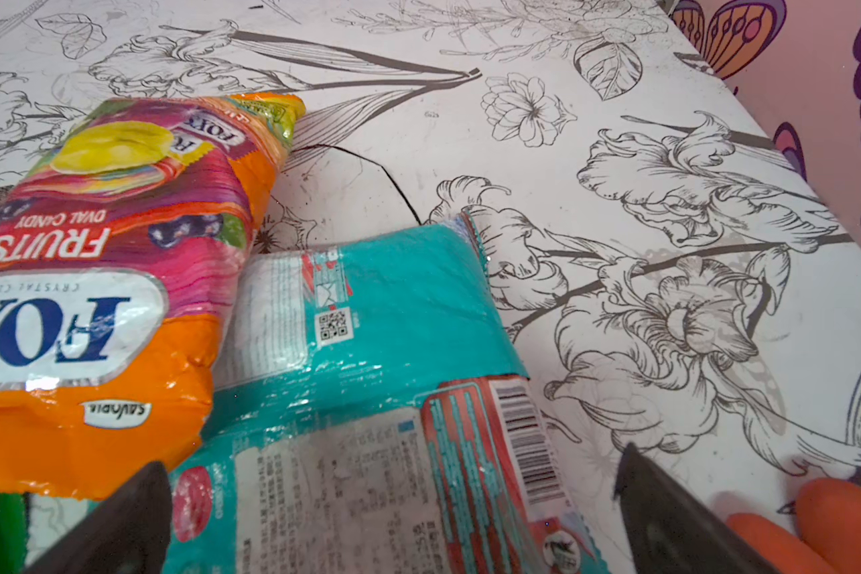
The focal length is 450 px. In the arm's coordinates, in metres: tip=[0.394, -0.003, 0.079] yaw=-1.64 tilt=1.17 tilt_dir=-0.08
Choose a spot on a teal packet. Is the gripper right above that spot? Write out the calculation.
Teal packet: at (374, 323)
Where the gripper would land: (386, 527)
Offset right in the picture ≈ -0.004 m
Offset up in the picture ≈ 0.053 m
Picture right, in the arm's axes = (cos(yaw), sin(yaw)) = (cos(-1.64), sin(-1.64)) = (-0.069, -0.998)
Picture up, in the arm's axes = (-sin(yaw), cos(yaw)) = (0.998, -0.069)
Move = offset right · picture right + offset up · picture up = -0.004 · (-0.069, -0.998) + 0.053 · (0.998, -0.069) = (0.053, 0.000) m
Goal = tip + move = (0.394, -0.003) + (0.053, 0.000) = (0.447, -0.003) m
Length of the move = √(0.053² + 0.000²) = 0.053 m
Lined up (within 0.02 m)? 0.053 ≥ 0.02, so no
